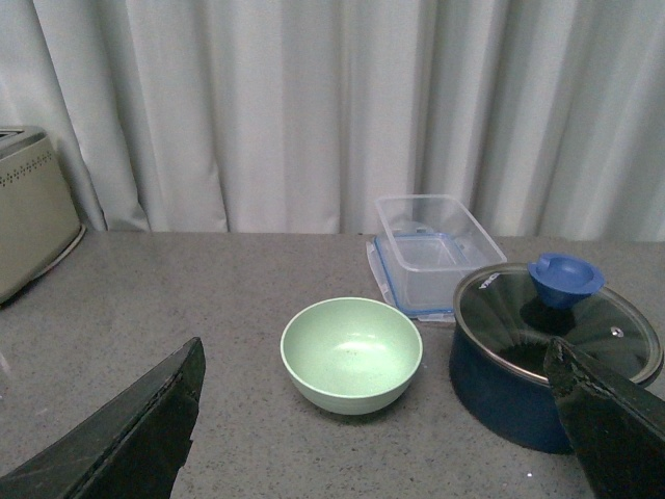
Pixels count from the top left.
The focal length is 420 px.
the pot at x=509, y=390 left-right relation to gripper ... Right.
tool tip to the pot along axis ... 16.2 cm.
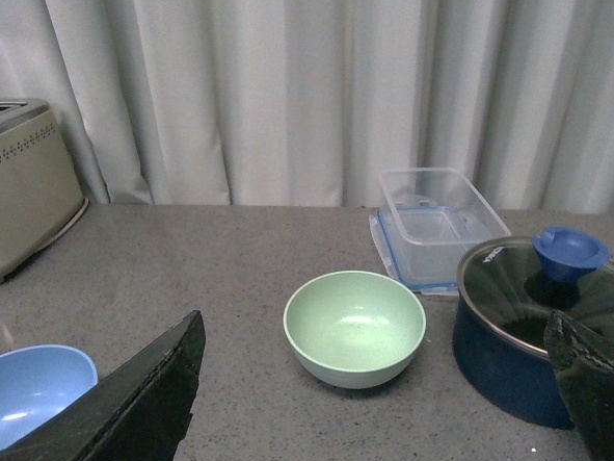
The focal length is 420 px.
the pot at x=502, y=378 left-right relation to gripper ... Right.
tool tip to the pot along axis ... 16.5 cm.
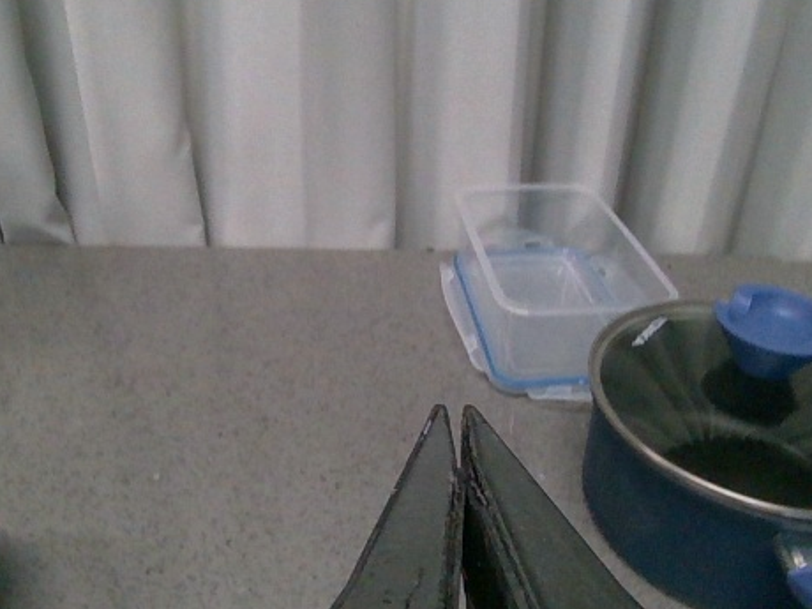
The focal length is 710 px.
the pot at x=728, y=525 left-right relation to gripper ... Right.
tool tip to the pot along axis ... 14.5 cm.
